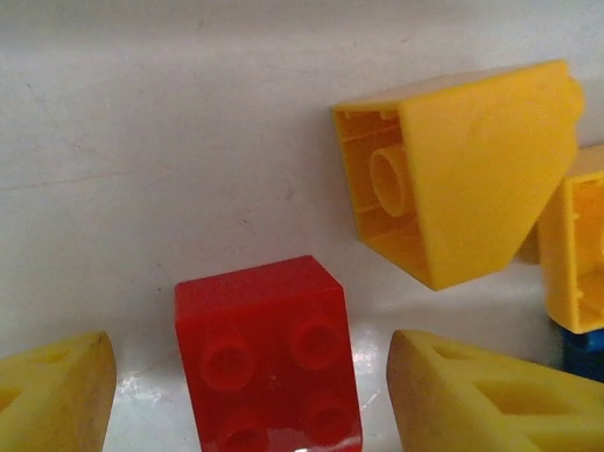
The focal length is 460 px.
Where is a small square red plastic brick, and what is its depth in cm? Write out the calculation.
Pixel: (266, 354)
Endpoints: (187, 379), (351, 356)
Span in pixels = √((351 − 187)² + (379 − 356)²) = 166 px
Actual span ≈ 3.0 cm
Depth = focal length × actual span ÷ span in pixels = 460 × 3.0 ÷ 166 = 8.3 cm
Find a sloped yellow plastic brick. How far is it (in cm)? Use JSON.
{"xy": [464, 168], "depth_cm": 7.1}
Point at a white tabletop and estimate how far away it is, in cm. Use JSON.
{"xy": [44, 139], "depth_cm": 9.1}
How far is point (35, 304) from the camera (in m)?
0.10
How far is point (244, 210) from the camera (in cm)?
9.9
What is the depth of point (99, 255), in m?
0.10
